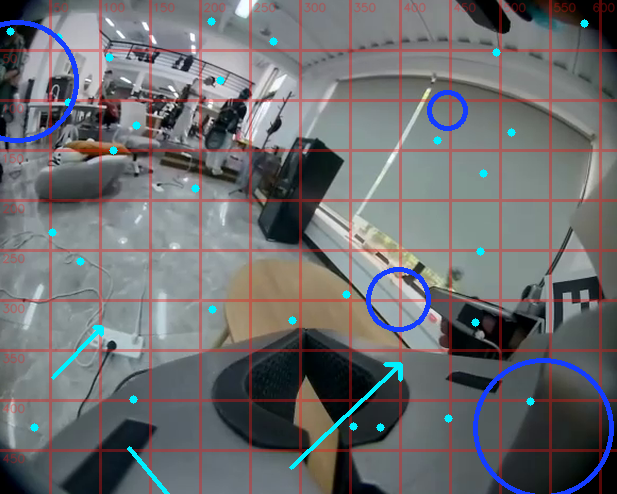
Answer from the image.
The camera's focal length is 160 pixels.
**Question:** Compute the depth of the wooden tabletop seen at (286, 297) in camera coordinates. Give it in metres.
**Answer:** 0.42 m.

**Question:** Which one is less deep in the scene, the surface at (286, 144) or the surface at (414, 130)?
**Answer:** The surface at (414, 130).

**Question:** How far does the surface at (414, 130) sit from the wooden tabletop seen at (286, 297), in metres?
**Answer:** 1.94 m.

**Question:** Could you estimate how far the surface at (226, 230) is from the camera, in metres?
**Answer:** 1.35 m.

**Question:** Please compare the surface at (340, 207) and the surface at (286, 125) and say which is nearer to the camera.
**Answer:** The surface at (340, 207).

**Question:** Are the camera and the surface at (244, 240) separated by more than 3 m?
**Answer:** No.

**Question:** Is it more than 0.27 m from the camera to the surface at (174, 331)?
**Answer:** Yes.

